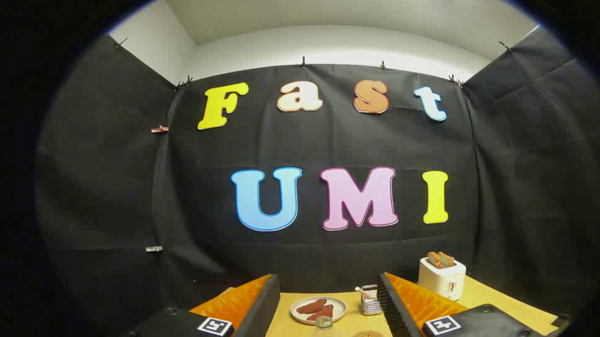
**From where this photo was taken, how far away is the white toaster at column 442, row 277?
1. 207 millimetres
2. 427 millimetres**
2. 427 millimetres

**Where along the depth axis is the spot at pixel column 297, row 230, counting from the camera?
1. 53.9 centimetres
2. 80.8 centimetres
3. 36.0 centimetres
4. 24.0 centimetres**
2. 80.8 centimetres

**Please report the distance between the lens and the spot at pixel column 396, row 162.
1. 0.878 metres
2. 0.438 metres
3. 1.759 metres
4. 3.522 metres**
1. 0.878 metres

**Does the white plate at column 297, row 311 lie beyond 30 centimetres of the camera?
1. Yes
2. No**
1. Yes

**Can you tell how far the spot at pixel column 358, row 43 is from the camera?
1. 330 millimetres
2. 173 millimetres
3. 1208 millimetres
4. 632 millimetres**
3. 1208 millimetres

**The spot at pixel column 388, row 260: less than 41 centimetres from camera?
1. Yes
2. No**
2. No

